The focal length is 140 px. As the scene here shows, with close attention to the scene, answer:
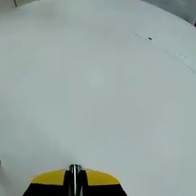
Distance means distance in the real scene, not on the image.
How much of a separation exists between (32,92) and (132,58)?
181mm

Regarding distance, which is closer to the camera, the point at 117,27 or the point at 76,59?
the point at 76,59

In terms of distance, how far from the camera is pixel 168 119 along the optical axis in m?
0.176

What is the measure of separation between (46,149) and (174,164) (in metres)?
0.143

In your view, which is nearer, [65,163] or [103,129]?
[65,163]

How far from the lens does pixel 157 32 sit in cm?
38.1

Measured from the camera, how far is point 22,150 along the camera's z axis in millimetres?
123

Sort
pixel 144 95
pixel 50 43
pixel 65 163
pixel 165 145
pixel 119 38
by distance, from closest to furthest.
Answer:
pixel 65 163, pixel 165 145, pixel 144 95, pixel 50 43, pixel 119 38

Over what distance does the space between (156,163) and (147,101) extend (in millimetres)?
84

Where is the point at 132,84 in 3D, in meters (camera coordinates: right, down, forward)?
(0.051, -0.021, 0.208)

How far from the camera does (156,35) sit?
0.362m

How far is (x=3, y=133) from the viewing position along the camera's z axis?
0.129 m

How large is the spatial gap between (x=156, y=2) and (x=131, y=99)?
3.690 feet

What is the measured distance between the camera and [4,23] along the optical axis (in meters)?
0.321

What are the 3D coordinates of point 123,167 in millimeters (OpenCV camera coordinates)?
(28, 67, 130)

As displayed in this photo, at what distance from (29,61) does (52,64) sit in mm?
40

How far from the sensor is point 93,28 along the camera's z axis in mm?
318

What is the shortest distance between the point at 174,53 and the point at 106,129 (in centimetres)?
28.3

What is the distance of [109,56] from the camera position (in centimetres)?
24.7

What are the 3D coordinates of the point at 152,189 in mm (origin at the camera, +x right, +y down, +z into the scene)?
(60, 89, 117)

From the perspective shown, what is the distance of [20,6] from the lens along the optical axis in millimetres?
436

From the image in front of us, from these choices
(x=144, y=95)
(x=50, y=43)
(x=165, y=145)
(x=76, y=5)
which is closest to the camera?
(x=165, y=145)

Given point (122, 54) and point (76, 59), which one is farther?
point (122, 54)
